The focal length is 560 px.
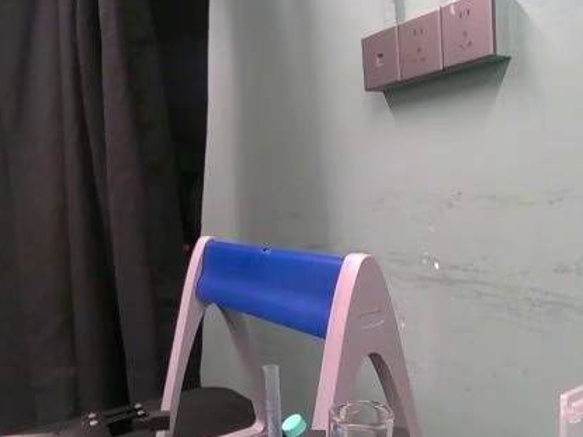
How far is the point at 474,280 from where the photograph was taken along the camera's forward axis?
0.802 meters

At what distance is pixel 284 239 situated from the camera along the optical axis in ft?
4.069

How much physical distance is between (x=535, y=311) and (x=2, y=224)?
105.7 centimetres

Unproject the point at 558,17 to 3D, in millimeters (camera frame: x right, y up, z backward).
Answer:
(328, 247, -674)

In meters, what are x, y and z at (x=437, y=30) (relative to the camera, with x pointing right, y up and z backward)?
(0.206, 0.264, -0.781)

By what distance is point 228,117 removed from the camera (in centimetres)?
141.7

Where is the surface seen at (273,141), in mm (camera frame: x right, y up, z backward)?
(-39, 171, -1250)

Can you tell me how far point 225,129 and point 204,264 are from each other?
2.728 ft

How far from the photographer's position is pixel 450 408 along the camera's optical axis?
85.7 centimetres

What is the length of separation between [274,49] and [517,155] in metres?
0.653

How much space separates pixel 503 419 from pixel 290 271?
0.471m

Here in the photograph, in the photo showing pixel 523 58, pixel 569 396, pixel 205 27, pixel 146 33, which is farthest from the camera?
pixel 205 27

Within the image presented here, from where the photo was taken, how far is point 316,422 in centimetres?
42.5

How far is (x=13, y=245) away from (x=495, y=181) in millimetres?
986

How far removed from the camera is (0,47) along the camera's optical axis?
1.184 meters

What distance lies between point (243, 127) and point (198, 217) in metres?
0.245

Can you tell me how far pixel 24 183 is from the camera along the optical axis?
119.3cm

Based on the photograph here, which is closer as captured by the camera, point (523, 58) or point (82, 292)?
point (523, 58)

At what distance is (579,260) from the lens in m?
0.664

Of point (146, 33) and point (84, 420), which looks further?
point (146, 33)

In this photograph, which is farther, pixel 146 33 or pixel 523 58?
pixel 146 33

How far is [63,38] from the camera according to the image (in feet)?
3.655

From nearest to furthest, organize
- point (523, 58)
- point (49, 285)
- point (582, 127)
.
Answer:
1. point (582, 127)
2. point (523, 58)
3. point (49, 285)
